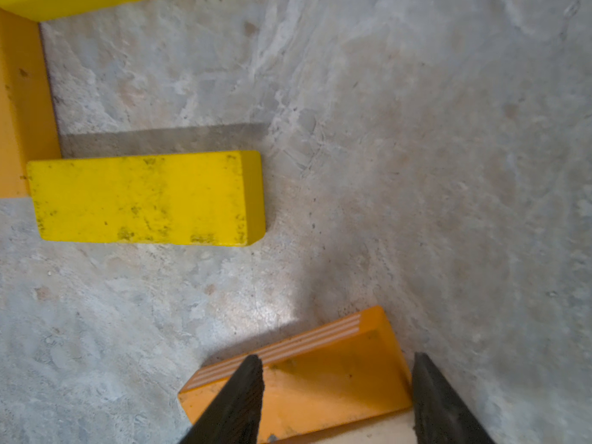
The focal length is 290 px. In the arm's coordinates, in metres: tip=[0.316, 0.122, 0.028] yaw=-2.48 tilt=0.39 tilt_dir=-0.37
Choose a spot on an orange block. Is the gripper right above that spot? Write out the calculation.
Orange block: at (324, 374)
Going straight down, the gripper lands at: (335, 364)
Gap right in the image ~ -0.003 m
Gap up in the image ~ -0.004 m
Image right, in the arm's axes = (cos(yaw), sin(yaw)) = (cos(-2.48), sin(-2.48)) = (-0.789, -0.614)
Image up, in the arm's axes = (-sin(yaw), cos(yaw)) = (0.614, -0.789)
Move = gap right * image right + gap up * image up = -0.003 * (-0.789, -0.614) + (-0.004) * (0.614, -0.789) = (0.000, 0.005) m
Target = tip + move = (0.316, 0.122) + (0.000, 0.005) = (0.316, 0.127) m
Length of the move = sqrt(0.000**2 + 0.005**2) = 0.005 m
Lined up (within 0.02 m)? 0.005 < 0.02, so yes
